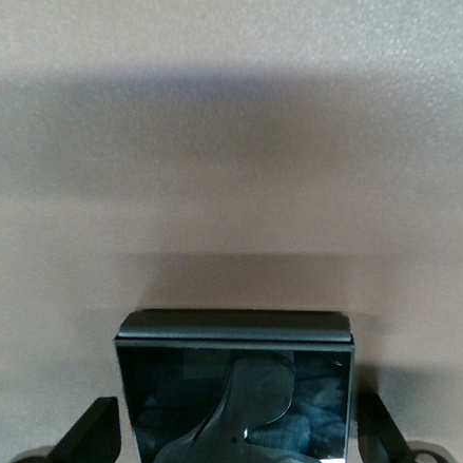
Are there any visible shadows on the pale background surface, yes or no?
Yes
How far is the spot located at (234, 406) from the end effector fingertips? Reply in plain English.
I estimate 37 mm.
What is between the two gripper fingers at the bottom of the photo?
A black, boxy object with a glossy, reflective face is between the fingers.
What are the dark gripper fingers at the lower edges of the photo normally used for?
Grasping
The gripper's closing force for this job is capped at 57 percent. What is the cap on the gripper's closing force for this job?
The closing force is capped at 57 percent.
